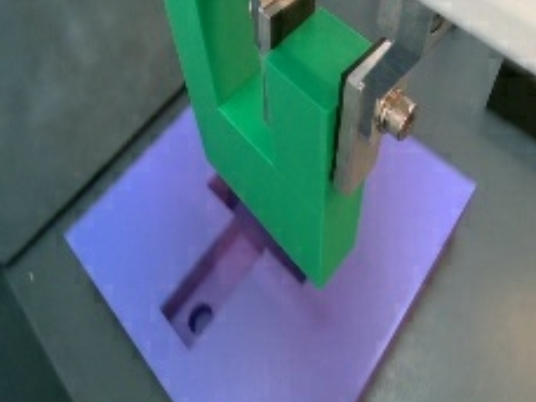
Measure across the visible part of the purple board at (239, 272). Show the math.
Actual span ~ 23.4 cm
Opposite edges: (104, 197), (381, 352)
Span in the image = sqrt((381 - 104)**2 + (352 - 197)**2) = 317 px
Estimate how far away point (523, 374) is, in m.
0.272
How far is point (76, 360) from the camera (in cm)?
30.3
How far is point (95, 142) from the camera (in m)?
0.374
